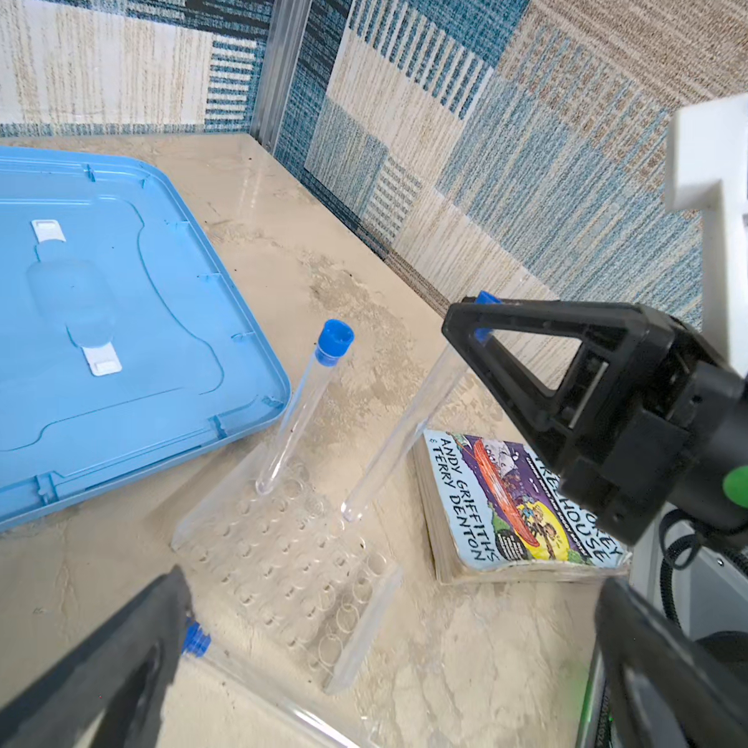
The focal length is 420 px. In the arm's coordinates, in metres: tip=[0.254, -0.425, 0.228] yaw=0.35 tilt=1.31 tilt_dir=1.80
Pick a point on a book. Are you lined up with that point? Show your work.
Book: pixel (517, 512)
Spot straight below the gripper: (224, 742)
Offset right in the image ≈ 0.212 m
Offset up in the image ≈ 0.156 m
Image right, in the arm's axes = (cos(yaw), sin(yaw)) = (cos(0.35), sin(0.35)) = (0.939, 0.343)
Image up, in the arm's axes = (-sin(yaw), cos(yaw)) = (-0.343, 0.939)
Move = offset right × image right + offset up × image up = 0.212 × (0.939, 0.343) + 0.156 × (-0.343, 0.939) = (0.146, 0.219) m
New position = tip + move = (0.254, -0.425) + (0.146, 0.219) = (0.400, -0.206) m
Length of the move = √(0.146² + 0.219²) = 0.263 m
Lined up (within 0.02 m)? 0.263 ≥ 0.02, so no
